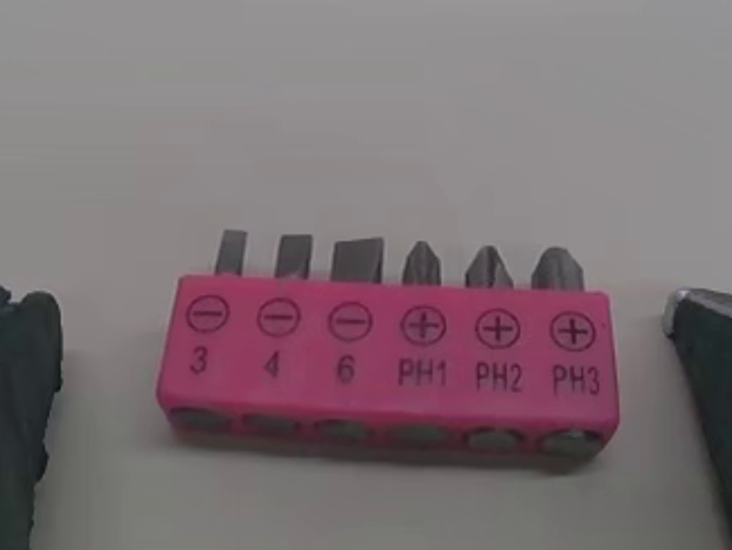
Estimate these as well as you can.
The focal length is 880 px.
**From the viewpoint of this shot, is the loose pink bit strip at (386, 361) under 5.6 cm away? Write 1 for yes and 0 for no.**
0

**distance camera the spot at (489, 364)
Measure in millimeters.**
Somewhere near 90 mm.

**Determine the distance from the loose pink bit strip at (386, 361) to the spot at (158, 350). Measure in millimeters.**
I get 28 mm.

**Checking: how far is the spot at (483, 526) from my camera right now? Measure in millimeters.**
Close to 92 mm.

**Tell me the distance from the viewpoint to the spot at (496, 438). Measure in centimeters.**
About 9.2 cm.

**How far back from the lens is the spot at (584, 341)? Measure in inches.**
Estimated at 3.6 in.

